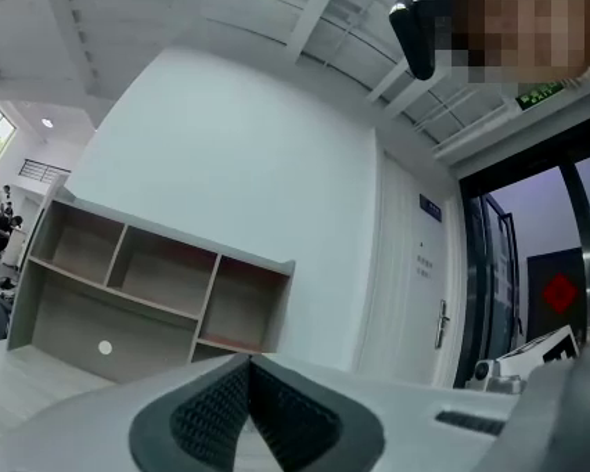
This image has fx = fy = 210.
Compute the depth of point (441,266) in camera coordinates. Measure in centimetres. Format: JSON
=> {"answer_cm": 141.2}
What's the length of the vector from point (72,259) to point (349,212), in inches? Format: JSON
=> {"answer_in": 48.1}
